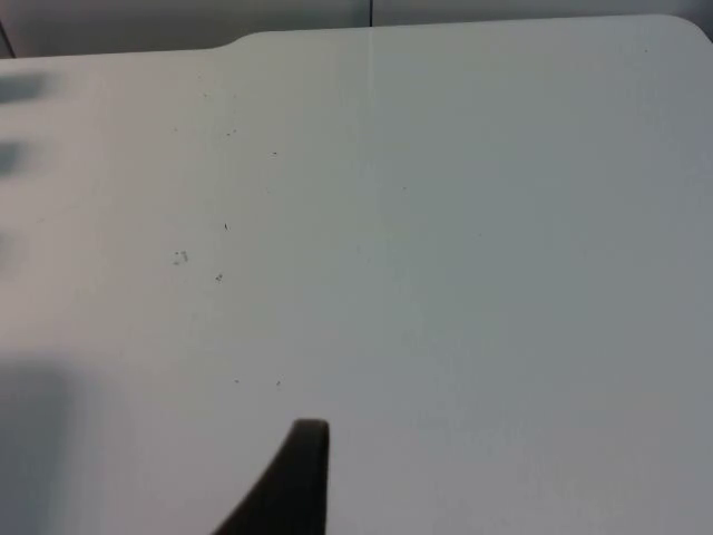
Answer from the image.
(1) Distance from the spot at (654, 153) to the spot at (227, 165), in inches? Roughly is fine.
Solution: 15 inches
(2) I need to know which is nearer the camera, the spot at (598, 347) or the spot at (594, 210).
Solution: The spot at (598, 347) is in front.
(3) Distance from the spot at (384, 117) to the spot at (594, 210), in inches? Roughly is fine.
Solution: ~8 inches
(4) What distance is the spot at (178, 332) from the camera at, in inches? Roughly is fine.
Solution: Roughly 19 inches.
(5) From the camera, how far is the spot at (654, 153), in inches? Roughly is fine.
Solution: Its depth is about 23 inches.
